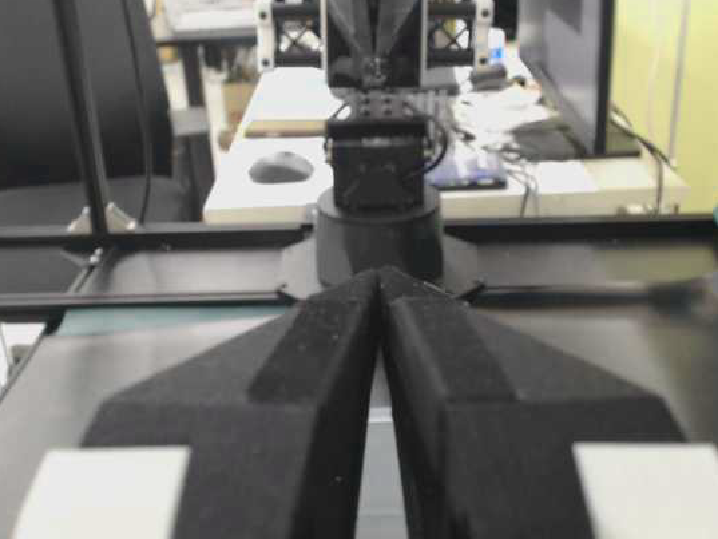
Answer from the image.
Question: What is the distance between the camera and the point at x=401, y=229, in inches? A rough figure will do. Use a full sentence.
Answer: Measured from the camera, the point at x=401, y=229 is 27 in away.

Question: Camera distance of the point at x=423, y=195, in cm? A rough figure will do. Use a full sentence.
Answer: In camera coordinates, the point at x=423, y=195 has a depth of 69 cm.

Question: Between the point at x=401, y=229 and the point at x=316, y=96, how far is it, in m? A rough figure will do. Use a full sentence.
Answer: The point at x=316, y=96 and the point at x=401, y=229 are 0.88 m apart.

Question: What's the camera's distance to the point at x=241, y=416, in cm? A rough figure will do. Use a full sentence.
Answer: The z-distance from the camera to the point at x=241, y=416 is 8 cm.

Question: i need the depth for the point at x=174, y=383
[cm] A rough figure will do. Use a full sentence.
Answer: The point at x=174, y=383 lies at roughly 9 cm from the camera.

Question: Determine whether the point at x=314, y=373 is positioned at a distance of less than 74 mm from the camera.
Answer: no

